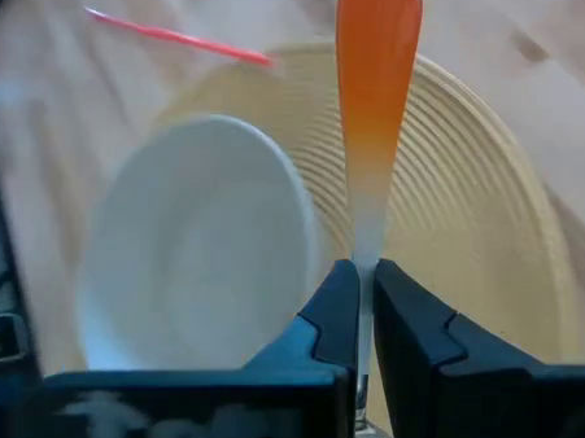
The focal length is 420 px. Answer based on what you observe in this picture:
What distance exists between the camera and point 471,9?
9.16 inches

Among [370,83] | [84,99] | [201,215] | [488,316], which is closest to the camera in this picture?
[370,83]

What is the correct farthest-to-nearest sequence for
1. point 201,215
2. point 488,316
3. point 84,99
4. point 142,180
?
1. point 84,99
2. point 201,215
3. point 142,180
4. point 488,316

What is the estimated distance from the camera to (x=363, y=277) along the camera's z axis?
0.10m

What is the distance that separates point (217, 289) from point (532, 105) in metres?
0.22

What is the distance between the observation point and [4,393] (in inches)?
15.21

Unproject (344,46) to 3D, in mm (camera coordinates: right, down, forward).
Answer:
(12, -38, 92)

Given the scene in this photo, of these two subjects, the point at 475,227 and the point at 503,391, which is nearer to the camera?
the point at 503,391

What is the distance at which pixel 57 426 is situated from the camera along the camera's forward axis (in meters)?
0.04

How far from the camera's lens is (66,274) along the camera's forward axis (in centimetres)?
39.5

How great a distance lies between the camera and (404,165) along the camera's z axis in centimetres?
23.7

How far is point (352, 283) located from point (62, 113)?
0.45m

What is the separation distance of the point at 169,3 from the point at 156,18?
19mm

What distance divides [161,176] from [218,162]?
44 millimetres

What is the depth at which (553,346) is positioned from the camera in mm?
184

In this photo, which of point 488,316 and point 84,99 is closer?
point 488,316

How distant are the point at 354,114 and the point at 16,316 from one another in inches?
16.23

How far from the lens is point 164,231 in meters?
0.30

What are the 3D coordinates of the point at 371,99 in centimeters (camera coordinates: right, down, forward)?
(1.8, -2.7, 9.4)

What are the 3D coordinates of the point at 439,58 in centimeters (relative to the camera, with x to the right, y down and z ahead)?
(8.6, -9.4, 23.9)

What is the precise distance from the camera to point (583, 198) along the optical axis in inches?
7.42

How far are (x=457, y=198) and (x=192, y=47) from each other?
256 millimetres

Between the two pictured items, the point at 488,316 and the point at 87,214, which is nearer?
the point at 488,316
